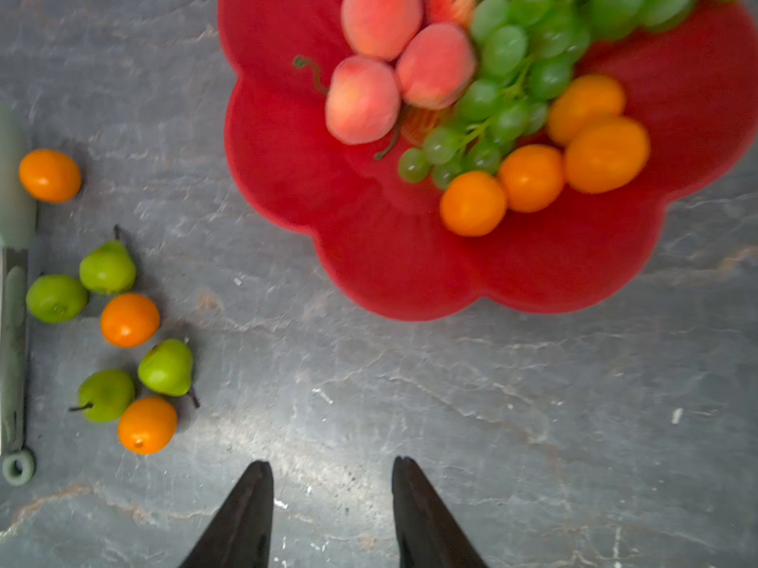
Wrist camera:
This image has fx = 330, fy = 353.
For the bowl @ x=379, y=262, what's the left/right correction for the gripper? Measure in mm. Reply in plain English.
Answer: To be in line with the bowl @ x=379, y=262, the fingertips should slide 24 mm right.
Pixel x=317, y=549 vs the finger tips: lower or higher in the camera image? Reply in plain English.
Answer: In the camera image, pixel x=317, y=549 appears lower than the finger tips.
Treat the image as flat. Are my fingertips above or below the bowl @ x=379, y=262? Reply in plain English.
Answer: The fingertips appear below the bowl @ x=379, y=262 in the image.
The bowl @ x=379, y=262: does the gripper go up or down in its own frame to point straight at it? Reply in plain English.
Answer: In the end effector's frame, pointing straight at the bowl @ x=379, y=262 requires the gripper to move up.
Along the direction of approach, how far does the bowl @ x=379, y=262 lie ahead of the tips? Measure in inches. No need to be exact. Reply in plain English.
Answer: The bowl @ x=379, y=262 lies ahead of the gripper tips, along the gripper axis, by 4 in.
